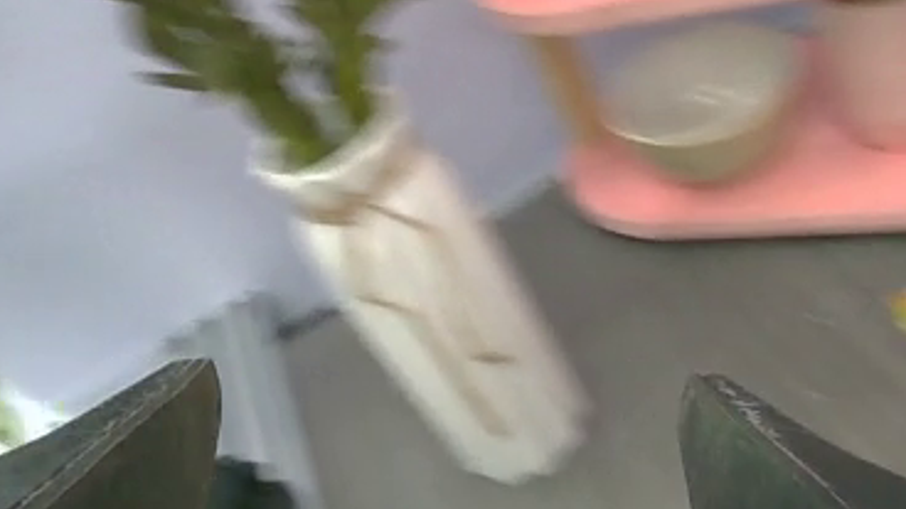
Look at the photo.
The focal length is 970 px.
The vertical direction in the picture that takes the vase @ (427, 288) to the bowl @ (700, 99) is up.
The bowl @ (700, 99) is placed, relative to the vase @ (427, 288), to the right in this shot.
